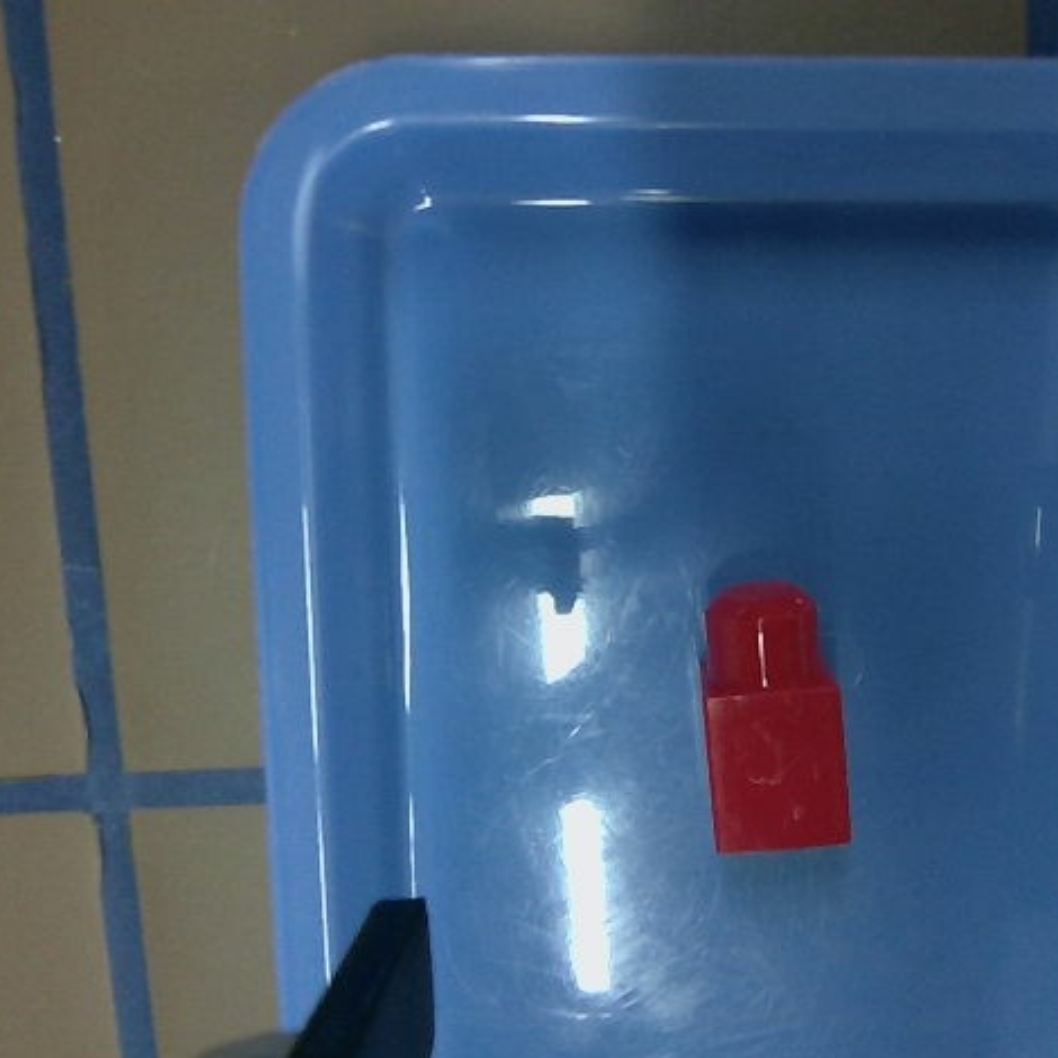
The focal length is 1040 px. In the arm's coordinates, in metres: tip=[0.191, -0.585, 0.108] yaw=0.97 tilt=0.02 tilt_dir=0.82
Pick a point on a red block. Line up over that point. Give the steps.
Red block: at (773, 696)
Spot straight below the gripper: (712, 759)
Offset right in the picture ≈ 0.014 m
Offset up in the picture ≈ 0.015 m
Picture right, in the arm's axes = (cos(yaw), sin(yaw)) = (cos(0.97), sin(0.97)) = (0.565, 0.825)
Picture up, in the arm's axes = (-sin(yaw), cos(yaw)) = (-0.825, 0.565)
Move = offset right * picture right + offset up * picture up = 0.014 * (0.565, 0.825) + 0.015 * (-0.825, 0.565) = (-0.004, 0.020) m
Target = tip + move = (0.191, -0.585) + (-0.004, 0.020) = (0.187, -0.565) m
Length of the move = sqrt((-0.004)^2 + 0.020^2) = 0.02040 m
Lined up before the move (within 0.02 m)? 0.02040 >= 0.02, so no
